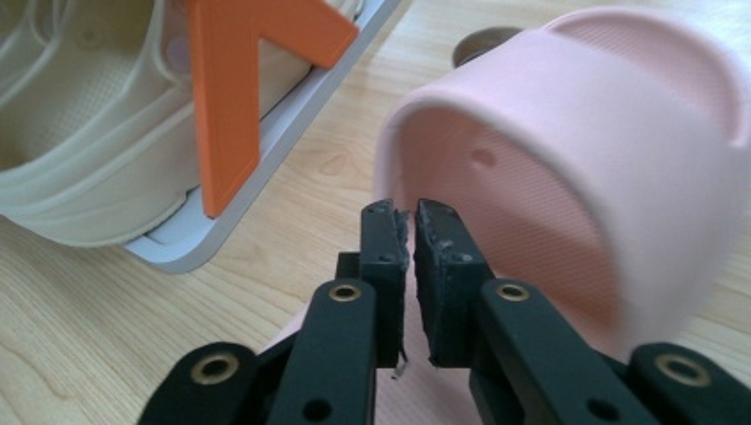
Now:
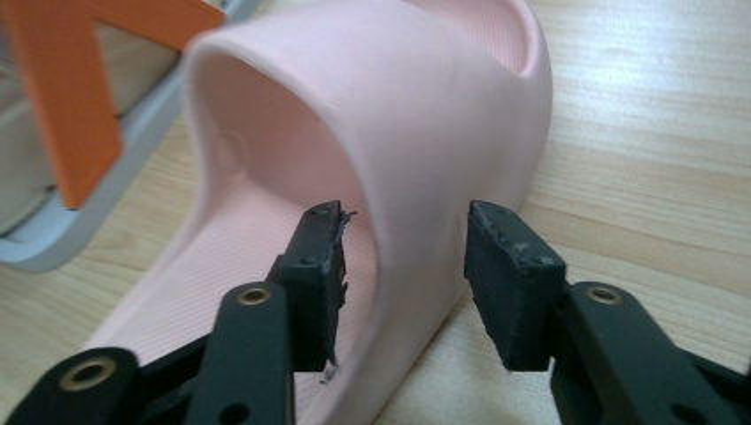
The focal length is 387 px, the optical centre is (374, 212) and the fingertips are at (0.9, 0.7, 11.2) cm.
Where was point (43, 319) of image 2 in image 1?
[179, 322]
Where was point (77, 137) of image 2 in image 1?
[228, 148]
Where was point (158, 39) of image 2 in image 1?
[304, 53]
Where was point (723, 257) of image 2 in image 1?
out of view
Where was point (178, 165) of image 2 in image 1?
[309, 182]
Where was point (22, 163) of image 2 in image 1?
[173, 168]
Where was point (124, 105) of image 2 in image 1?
[263, 113]
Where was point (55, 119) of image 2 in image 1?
[215, 131]
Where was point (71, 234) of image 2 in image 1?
[208, 241]
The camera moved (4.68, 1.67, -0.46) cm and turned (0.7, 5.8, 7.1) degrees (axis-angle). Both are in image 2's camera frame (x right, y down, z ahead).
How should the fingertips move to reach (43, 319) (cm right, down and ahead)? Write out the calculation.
Same point in image 1: (179, 322)
Lens distortion: small
With the camera's turn undone = (179, 322) rotated by (-0.7, -5.8, -7.1) degrees = (143, 361)
Parallax in x = 143 − 43 = 100 px
Pixels from centre = 143 − 374 = -231 px
Depth = (focal length × move right − pixels from centre × move ahead) / parallax = (387 × 4.68 − (-231) × (-0.46)) / 100 = (1811.16 − 106.26) / 100 = 1704.9 / 100 = 17.0 cm
Right of the camera ≈ -14.7 cm
Down from the camera ≈ 4.8 cm
Offset = (right, down, depth) − fingertips = (-14.7, 4.8, 17.0) − (0.9, 0.7, 11.2) = (-15.6, 4.1, 5.8) cm
Between the fingers? no
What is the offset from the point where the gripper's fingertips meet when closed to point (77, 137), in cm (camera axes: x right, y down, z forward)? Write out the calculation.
Same point in image 1: (228, 148)
Lens distortion: small
With the camera's turn undone = (228, 148) rotated by (-0.7, -5.8, -7.1) degrees = (175, 172)
Parallax in x = 175 − 77 = 98 px
Pixels from centre = 175 − 374 = -199 px
Depth = (focal length × move right − pixels from centre × move ahead) / parallax = (387 × 4.68 − (-199) × (-0.46)) / 98 = (1811.16 − 91.54) / 98 = 1719.62 / 98 = 17.5 cm
Right of the camera ≈ -13.6 cm
Down from the camera ≈ -3.5 cm
Offset = (right, down, depth) − fingertips = (-13.6, -3.5, 17.5) − (0.9, 0.7, 11.2) = (-14.5, -4.2, 6.3) cm
Between the fingers? no
